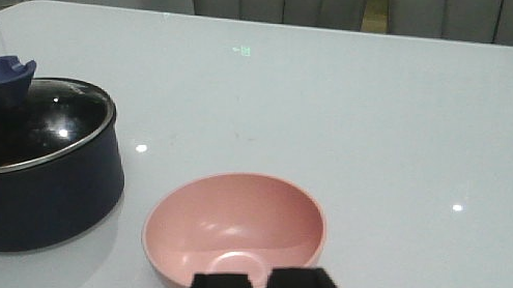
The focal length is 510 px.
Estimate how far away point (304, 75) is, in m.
0.749
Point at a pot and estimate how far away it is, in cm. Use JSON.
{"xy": [21, 169], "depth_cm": 39.0}
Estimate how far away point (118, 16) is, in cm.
101.4
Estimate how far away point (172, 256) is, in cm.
38.9
